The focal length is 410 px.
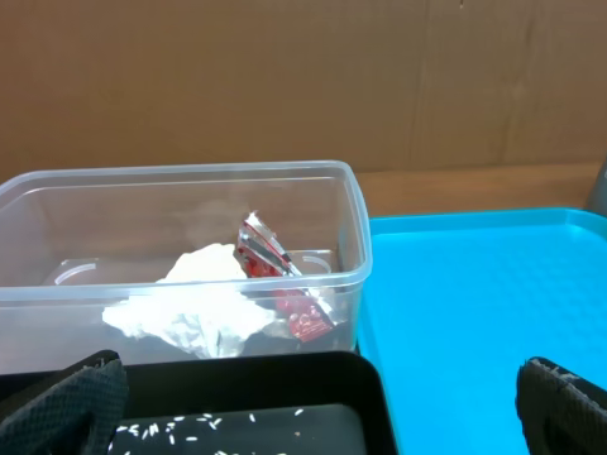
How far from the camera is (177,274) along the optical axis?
0.378 metres

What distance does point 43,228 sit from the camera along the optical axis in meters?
0.410

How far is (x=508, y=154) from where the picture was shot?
61.1cm

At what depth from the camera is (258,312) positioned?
251 mm

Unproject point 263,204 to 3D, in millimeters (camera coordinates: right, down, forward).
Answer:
(-39, -23, 409)

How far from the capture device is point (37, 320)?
0.254 meters

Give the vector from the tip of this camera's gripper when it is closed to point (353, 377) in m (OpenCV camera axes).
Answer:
(0.028, 0.062, 0.166)

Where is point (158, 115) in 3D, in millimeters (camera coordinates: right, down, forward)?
(-198, -154, 574)

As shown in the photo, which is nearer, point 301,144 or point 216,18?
point 216,18

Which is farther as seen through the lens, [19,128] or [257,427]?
[19,128]

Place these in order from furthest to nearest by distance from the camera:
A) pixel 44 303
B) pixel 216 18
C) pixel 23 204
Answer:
pixel 216 18 → pixel 23 204 → pixel 44 303

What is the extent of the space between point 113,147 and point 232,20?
246mm

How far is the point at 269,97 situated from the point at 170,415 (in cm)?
41.8

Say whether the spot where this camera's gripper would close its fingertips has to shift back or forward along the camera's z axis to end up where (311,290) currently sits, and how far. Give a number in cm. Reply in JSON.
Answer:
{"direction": "forward", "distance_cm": 14.7}

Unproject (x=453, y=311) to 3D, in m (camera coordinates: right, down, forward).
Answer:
(0.128, 0.072, 0.344)

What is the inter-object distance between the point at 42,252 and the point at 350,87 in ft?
1.345

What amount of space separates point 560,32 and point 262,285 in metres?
0.546

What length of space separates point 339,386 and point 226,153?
0.418 meters

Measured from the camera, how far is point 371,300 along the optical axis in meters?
0.363

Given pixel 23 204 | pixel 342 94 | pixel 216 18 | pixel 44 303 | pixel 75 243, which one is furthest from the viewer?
pixel 342 94

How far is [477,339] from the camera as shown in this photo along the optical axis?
316 millimetres

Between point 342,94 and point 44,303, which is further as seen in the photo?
point 342,94

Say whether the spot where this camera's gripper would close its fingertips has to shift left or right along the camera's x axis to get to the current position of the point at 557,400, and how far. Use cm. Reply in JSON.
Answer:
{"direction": "right", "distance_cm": 4.6}

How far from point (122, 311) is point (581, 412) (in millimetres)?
241

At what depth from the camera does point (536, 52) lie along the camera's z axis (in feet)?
1.756

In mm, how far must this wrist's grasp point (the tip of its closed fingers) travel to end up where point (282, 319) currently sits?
163

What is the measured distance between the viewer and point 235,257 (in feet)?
1.271
